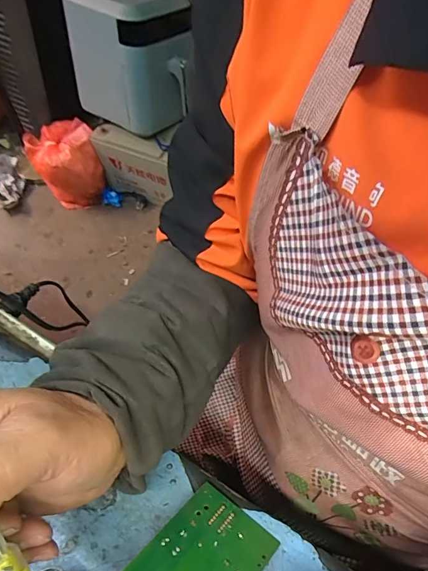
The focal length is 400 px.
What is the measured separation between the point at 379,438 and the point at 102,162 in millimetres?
1587

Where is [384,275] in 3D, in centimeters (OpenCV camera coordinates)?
(7.4, -0.2, 17.5)

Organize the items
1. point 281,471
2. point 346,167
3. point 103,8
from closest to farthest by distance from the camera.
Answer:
point 346,167
point 281,471
point 103,8

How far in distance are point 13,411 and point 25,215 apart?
5.495ft

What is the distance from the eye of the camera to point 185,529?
24.4 centimetres

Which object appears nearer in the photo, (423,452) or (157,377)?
(423,452)

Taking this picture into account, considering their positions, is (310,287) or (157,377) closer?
(310,287)

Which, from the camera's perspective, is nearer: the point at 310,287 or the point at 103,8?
the point at 310,287

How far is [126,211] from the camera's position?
1.675 m

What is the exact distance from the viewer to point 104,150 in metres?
1.607

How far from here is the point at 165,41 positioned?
4.792ft

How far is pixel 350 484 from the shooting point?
293 millimetres

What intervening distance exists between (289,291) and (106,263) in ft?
4.421

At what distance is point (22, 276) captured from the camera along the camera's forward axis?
1542mm

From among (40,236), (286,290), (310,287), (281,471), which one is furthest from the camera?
(40,236)

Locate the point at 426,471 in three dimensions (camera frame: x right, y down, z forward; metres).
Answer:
(0.121, 0.105, 0.201)

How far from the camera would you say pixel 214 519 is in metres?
0.252

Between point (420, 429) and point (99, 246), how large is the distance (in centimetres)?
150.3

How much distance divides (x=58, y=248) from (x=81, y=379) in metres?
1.465

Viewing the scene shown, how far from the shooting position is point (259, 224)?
0.916 feet

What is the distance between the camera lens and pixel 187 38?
4.932 ft

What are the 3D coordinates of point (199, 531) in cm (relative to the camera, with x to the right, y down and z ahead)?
(-1.0, 16.9, 24.4)

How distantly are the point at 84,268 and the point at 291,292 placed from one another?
1.378 meters
